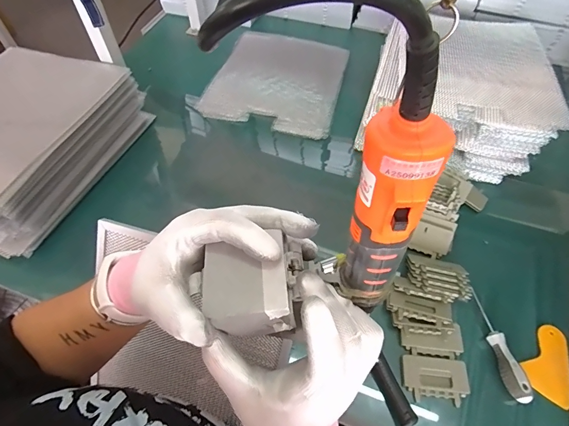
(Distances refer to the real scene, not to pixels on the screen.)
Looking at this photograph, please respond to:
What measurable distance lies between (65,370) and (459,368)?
1.567 feet

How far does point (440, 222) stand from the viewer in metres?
0.570

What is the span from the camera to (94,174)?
631 millimetres

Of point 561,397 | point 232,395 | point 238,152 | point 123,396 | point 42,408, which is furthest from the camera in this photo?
point 238,152

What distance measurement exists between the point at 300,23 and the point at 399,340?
2.805 ft

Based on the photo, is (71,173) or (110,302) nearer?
(110,302)

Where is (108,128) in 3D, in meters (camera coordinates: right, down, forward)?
(-0.321, -0.155, 0.638)

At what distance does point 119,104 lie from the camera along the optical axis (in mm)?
648

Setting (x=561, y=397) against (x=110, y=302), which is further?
(x=561, y=397)

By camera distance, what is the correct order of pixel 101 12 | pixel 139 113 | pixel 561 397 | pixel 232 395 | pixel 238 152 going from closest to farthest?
pixel 232 395 < pixel 561 397 < pixel 101 12 < pixel 139 113 < pixel 238 152

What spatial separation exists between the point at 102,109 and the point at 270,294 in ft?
1.811

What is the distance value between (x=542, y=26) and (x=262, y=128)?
0.899 metres

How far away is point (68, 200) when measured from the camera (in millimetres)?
593

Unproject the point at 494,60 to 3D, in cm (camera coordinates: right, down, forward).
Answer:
(40.8, -29.6, 67.9)

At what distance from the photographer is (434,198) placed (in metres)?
0.588

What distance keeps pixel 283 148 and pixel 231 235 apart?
46.33 inches

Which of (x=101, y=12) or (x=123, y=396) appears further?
(x=101, y=12)

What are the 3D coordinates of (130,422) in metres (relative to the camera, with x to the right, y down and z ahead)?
(-0.124, 0.169, 0.281)

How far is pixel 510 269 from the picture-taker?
2.429 feet

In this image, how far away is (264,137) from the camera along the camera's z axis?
1381mm

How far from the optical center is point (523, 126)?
0.567 m

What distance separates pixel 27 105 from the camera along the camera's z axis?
0.660m

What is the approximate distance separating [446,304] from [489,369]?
111mm
